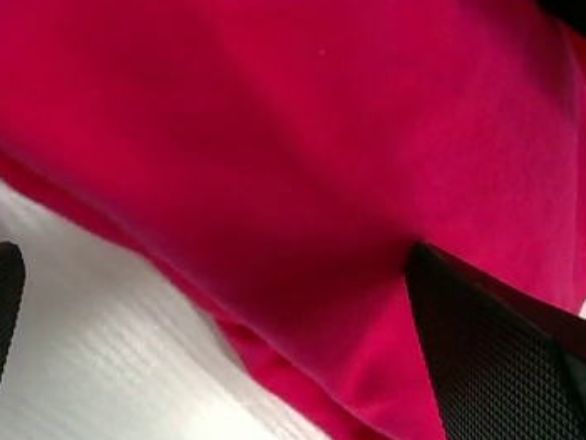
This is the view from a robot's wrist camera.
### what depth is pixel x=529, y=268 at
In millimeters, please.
191 millimeters.

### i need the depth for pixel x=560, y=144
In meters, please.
0.195 meters.

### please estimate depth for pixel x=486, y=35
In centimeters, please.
17.2 centimeters.

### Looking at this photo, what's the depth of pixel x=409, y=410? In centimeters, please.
17.0 centimeters.

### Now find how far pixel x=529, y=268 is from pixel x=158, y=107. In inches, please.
4.7 inches.

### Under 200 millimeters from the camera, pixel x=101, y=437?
Yes.

